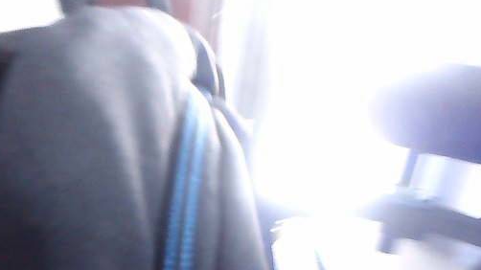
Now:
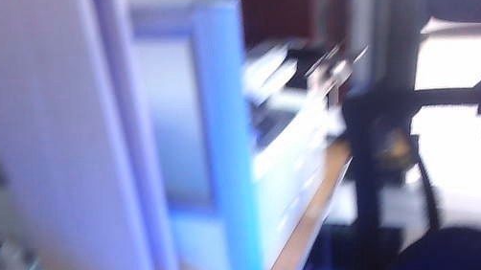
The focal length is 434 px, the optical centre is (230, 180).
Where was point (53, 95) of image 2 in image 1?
out of view
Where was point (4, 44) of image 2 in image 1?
out of view
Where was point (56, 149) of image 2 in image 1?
out of view
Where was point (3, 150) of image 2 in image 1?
out of view
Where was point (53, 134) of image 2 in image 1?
out of view
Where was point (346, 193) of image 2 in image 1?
out of view
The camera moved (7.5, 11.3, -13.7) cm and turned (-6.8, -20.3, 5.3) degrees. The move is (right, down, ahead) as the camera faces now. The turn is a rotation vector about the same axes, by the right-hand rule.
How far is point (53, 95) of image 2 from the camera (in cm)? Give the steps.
Match in image 1: out of view, so can't triangulate
Estimated depth ≈ 50.0 cm
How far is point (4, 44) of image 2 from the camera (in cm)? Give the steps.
Match in image 1: out of view, so can't triangulate
Estimated depth ≈ 49.7 cm
